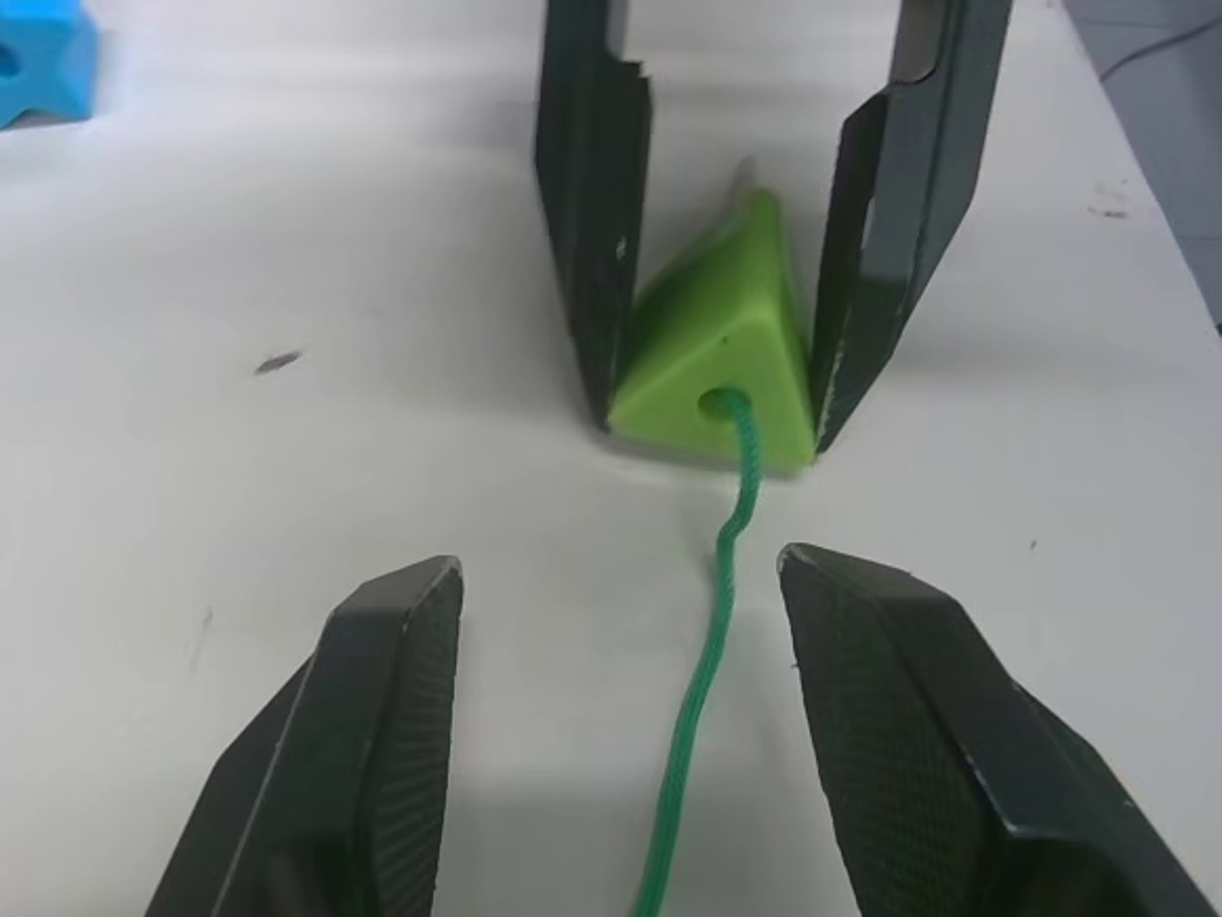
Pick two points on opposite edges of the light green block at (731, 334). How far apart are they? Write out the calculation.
True span ≈ 4.0 cm
Edge pixels: (708, 453), (761, 189)
Apparent span = sqrt((761 - 708)^2 + (453 - 189)^2) = 269 px
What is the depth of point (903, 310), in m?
0.111
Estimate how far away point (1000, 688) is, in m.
0.064
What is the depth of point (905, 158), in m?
0.104
